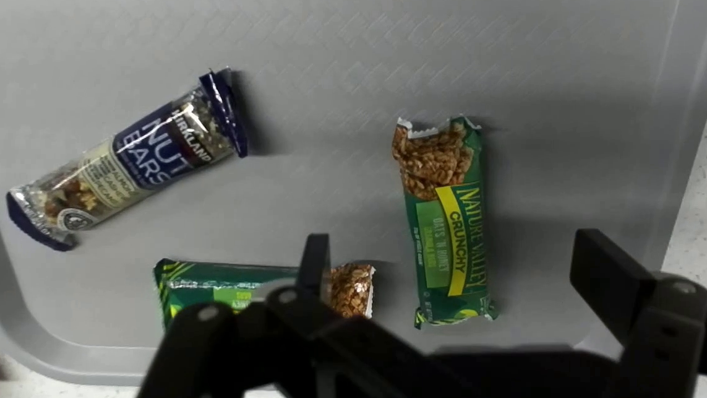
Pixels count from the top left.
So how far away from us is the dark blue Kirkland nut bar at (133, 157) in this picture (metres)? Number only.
0.241
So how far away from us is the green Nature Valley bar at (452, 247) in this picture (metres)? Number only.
0.243
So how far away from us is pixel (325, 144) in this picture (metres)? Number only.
0.252
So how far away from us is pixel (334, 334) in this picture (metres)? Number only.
0.092
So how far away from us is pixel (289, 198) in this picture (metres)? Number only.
0.266
